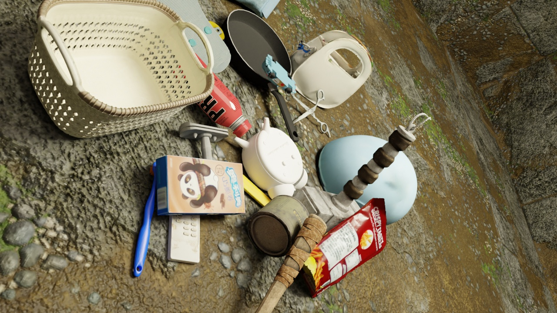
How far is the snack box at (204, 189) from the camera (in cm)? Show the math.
Edge pixels: (155, 184), (243, 182)
True size ≈ 14.1 cm
Size in the image = √((243 - 155)² + (184 - 182)²) = 88 px
Focal length ≈ 400 px
Depth = focal length × true size / size in the image = 400 × 14.1 / 88 = 64.1 cm
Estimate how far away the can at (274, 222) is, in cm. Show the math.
Edge pixels: (292, 196), (261, 251)
True size ≈ 11.3 cm
Size in the image = √((292 - 261)² + (251 - 196)²) = 63 px
Depth = focal length × true size / size in the image = 400 × 11.3 / 63 = 71.7 cm
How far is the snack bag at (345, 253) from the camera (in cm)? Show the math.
Edge pixels: (305, 277), (385, 216)
True size ≈ 19.6 cm
Size in the image = √((385 - 305)² + (277 - 216)²) = 101 px
Depth = focal length × true size / size in the image = 400 × 19.6 / 101 = 77.6 cm
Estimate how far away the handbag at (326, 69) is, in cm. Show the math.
Edge pixels: (291, 69), (371, 69)
True size ≈ 20.9 cm
Size in the image = 371 - 291 = 80 px
Depth = focal length × true size / size in the image = 400 × 20.9 / 80 = 104.5 cm
